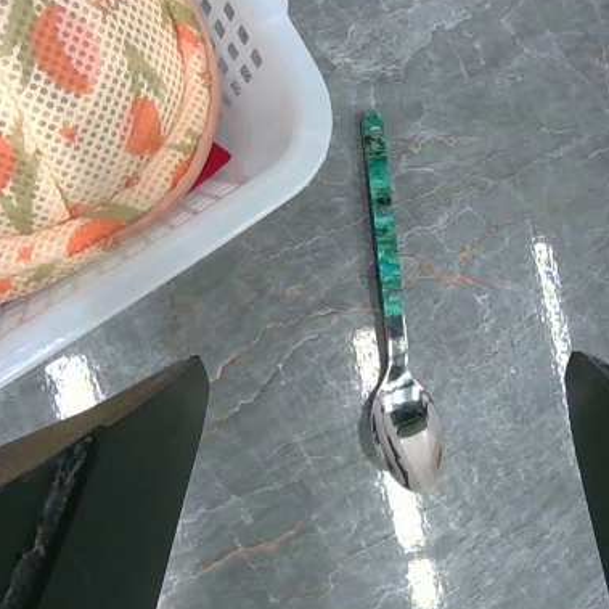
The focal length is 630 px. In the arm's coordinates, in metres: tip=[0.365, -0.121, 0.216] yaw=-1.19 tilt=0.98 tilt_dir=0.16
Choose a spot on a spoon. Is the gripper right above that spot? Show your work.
Spoon: at (405, 418)
Going straight down, the gripper lands at: (269, 348)
Error right in the image ≈ 0.069 m
Error up in the image ≈ -0.037 m
Image right, in the arm's axes = (cos(yaw), sin(yaw)) = (cos(-1.19), sin(-1.19)) = (0.372, -0.928)
Image up, in the arm's axes = (-sin(yaw), cos(yaw)) = (0.928, 0.372)
Move = error right × image right + error up × image up = 0.069 × (0.372, -0.928) + (-0.037) × (0.928, 0.372) = (-0.009, -0.078) m
Goal = tip + move = (0.365, -0.121) + (-0.009, -0.078) = (0.356, -0.199) m
Length of the move = √((-0.009)² + (-0.078)²) = 0.079 m
Lined up (within 0.02 m)? 0.079 ≥ 0.02, so no
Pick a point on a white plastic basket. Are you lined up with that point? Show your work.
White plastic basket: at (277, 113)
Going straight down, the gripper lands at: (269, 348)
Error right in the image ≈ -0.010 m
Error up in the image ≈ 0.098 m
Image right, in the arm's axes = (cos(yaw), sin(yaw)) = (cos(-1.19), sin(-1.19)) = (0.372, -0.928)
Image up, in the arm's axes = (-sin(yaw), cos(yaw)) = (0.928, 0.372)
Move = error right × image right + error up × image up = -0.010 × (0.372, -0.928) + 0.098 × (0.928, 0.372) = (0.087, 0.046) m
Goal = tip + move = (0.365, -0.121) + (0.087, 0.046) = (0.452, -0.075) m
Length of the move = √(0.087² + 0.046²) = 0.098 m
Lined up (within 0.02 m)? 0.098 ≥ 0.02, so no
